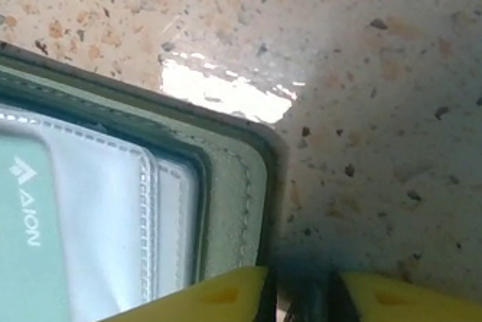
**Question:** wrist view, how much up or down to line the jaws with the grey-green folding card holder at (233,153)?
(A) 2.4 centimeters down (B) 2.4 centimeters up
**Answer:** (B) 2.4 centimeters up

**Question:** distance left right from fingers to the grey-green folding card holder at (233,153) (cm)?
**Answer:** 1.1 centimeters to the left

**Question:** Along the line the hand is pointing, how far ahead of the fingertips does the grey-green folding card holder at (233,153) lie (cm)?
**Answer:** 0.5 centimeters

